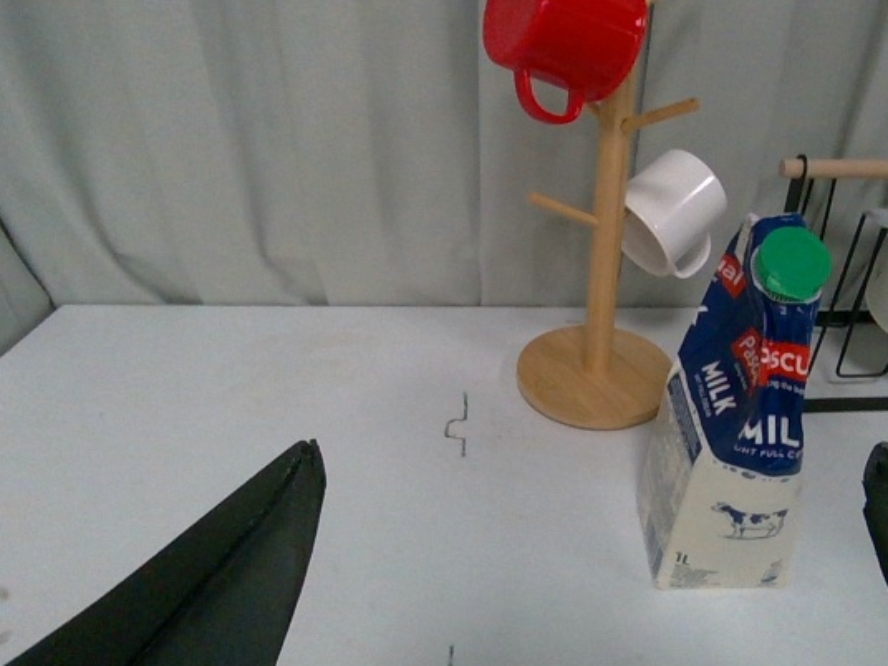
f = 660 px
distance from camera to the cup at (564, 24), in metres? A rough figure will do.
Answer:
Around 0.34 metres.
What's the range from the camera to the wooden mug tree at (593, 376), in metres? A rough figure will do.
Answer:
It's 0.51 metres away.
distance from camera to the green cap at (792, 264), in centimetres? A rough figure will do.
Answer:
I'd estimate 27 centimetres.
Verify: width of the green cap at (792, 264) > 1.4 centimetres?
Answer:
yes
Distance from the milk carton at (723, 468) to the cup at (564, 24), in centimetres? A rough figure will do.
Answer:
Somewhere around 23 centimetres.
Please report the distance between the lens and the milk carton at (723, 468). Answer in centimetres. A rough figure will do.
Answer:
Depth: 30 centimetres.
